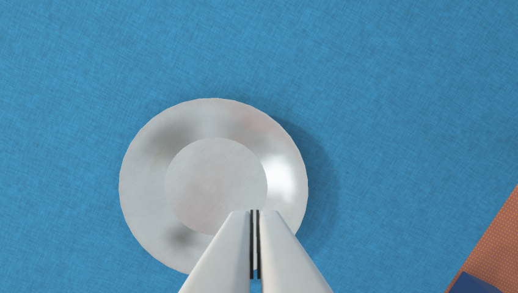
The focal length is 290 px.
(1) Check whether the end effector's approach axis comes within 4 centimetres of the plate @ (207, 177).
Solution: no
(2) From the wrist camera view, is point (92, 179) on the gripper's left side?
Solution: yes
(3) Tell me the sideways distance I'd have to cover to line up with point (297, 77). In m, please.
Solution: 0.054 metres right or so.
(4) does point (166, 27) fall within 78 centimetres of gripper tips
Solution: yes
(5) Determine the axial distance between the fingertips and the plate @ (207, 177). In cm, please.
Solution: The plate @ (207, 177): 27.1 centimetres.
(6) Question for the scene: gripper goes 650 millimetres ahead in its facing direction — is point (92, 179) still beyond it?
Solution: no
